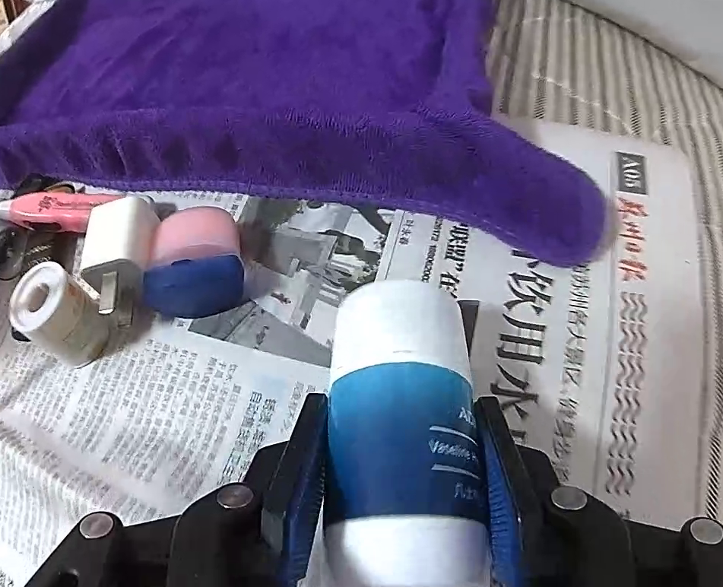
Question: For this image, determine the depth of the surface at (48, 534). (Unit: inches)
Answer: About 4.8 inches.

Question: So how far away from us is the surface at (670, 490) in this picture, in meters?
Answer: It's about 0.111 meters away.

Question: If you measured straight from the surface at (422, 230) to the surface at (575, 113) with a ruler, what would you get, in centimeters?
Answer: Looks like 9.9 centimeters.

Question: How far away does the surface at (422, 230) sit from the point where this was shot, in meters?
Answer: Around 0.165 meters.

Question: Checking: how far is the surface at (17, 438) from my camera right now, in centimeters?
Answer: Roughly 14.1 centimeters.

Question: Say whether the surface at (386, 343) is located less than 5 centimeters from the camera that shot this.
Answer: No

